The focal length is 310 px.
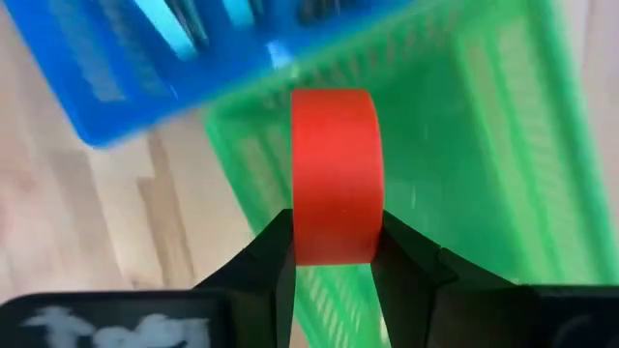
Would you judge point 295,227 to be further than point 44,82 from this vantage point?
No

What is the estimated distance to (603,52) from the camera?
0.136 m

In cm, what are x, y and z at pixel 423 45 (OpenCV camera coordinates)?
(5.2, -5.8, 14.2)

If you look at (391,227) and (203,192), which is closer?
(391,227)

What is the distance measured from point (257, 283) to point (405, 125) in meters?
0.119

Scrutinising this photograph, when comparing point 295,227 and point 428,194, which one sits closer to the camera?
point 295,227

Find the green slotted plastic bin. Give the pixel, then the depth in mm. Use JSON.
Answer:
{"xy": [484, 145], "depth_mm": 151}

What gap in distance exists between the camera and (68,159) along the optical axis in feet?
0.635

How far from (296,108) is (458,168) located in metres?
0.102

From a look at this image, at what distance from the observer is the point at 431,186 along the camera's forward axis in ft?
0.527

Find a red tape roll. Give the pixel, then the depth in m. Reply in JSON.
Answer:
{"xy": [337, 174], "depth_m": 0.086}

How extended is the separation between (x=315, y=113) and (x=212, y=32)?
0.088 metres

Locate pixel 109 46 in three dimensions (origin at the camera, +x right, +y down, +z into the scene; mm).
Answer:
(-87, -55, 137)

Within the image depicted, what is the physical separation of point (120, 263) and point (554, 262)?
0.258 metres

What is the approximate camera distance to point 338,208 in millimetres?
87

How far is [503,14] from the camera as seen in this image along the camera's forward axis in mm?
136

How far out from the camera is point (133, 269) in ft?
0.682

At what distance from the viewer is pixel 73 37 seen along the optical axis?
126 mm

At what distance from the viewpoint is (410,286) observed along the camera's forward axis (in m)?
0.077
